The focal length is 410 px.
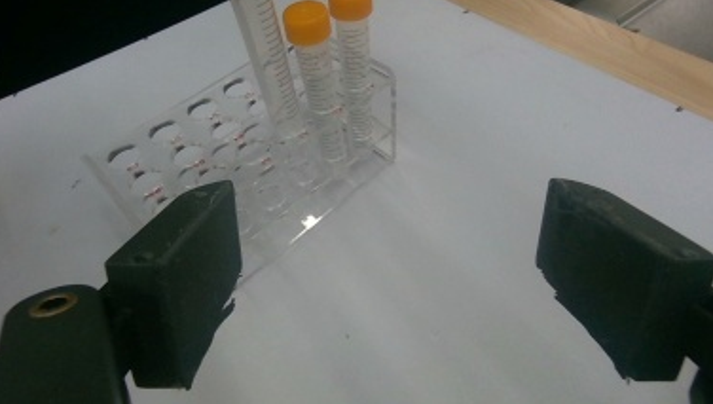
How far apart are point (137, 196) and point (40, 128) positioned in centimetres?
21.9

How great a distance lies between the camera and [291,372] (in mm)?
208

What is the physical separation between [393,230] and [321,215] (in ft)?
0.154

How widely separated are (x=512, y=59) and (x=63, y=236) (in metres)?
0.361

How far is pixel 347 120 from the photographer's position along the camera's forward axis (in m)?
0.239

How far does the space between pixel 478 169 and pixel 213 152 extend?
0.169 m

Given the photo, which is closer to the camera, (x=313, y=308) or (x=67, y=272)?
(x=313, y=308)

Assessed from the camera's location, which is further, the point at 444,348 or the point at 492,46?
the point at 492,46

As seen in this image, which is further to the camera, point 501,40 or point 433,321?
point 501,40

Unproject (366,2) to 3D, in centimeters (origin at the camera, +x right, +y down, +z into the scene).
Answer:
(0.5, -9.2, 19.2)

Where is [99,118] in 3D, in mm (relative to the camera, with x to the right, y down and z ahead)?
(-212, -69, 341)

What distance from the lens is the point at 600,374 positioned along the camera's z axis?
194 millimetres

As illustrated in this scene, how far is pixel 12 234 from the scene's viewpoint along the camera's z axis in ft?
0.905

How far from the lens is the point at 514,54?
349mm

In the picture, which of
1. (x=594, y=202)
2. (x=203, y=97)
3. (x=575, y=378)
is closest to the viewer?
(x=594, y=202)

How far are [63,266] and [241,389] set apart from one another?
0.483 ft

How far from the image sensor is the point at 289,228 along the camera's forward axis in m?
0.254

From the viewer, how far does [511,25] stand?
410 mm

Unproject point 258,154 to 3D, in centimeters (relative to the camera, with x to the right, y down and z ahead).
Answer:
(-4.9, -2.4, 20.9)

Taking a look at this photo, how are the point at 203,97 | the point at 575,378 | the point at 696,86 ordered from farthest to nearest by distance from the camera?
the point at 696,86, the point at 203,97, the point at 575,378

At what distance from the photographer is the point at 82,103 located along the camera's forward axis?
0.355 m

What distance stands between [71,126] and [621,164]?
416mm

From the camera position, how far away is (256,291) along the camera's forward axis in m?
0.237
